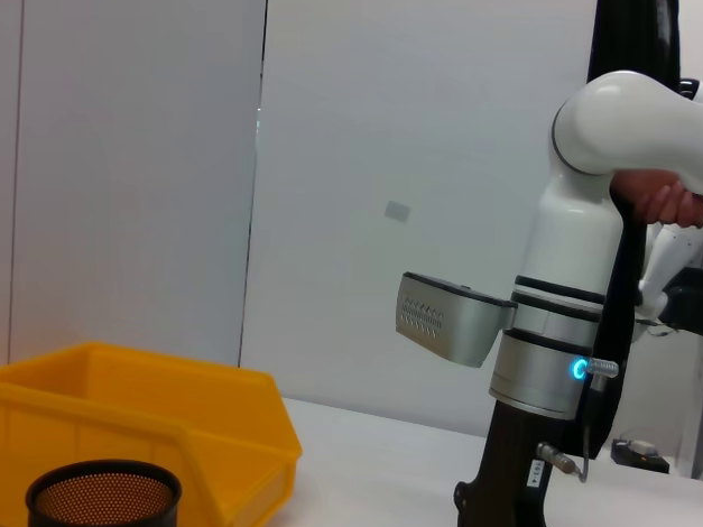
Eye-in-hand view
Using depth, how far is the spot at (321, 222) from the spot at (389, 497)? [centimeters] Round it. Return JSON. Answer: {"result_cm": 38}
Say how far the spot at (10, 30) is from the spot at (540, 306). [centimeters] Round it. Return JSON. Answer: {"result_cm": 43}
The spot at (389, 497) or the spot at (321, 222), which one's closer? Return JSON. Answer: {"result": "spot at (389, 497)"}
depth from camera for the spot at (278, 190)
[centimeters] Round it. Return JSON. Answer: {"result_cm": 90}
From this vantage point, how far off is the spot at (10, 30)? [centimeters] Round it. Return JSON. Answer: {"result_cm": 50}
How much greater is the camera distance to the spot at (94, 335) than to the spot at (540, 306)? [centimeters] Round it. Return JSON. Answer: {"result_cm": 19}
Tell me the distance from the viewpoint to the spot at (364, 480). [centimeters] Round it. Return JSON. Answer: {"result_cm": 68}
